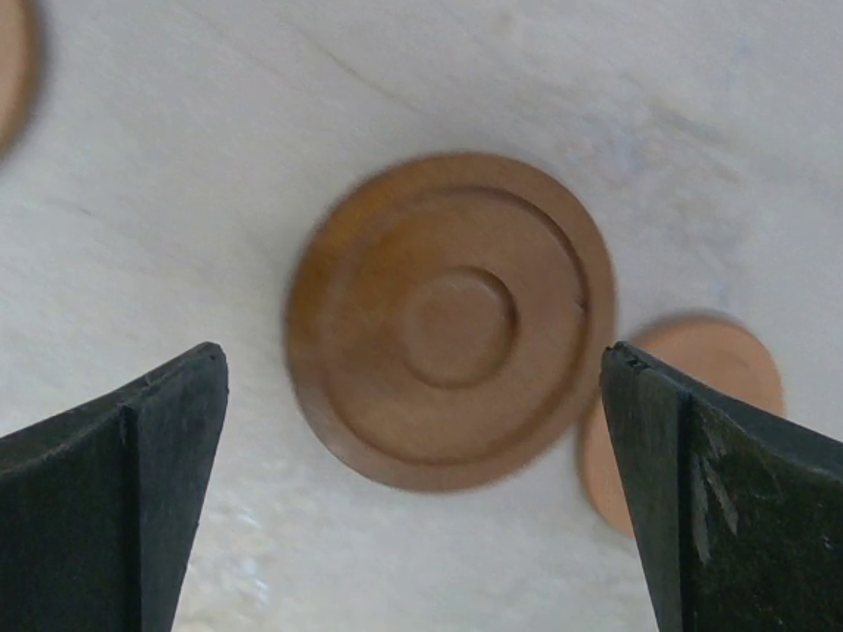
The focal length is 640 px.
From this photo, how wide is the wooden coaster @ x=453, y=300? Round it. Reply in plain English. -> Maybe 11 cm.
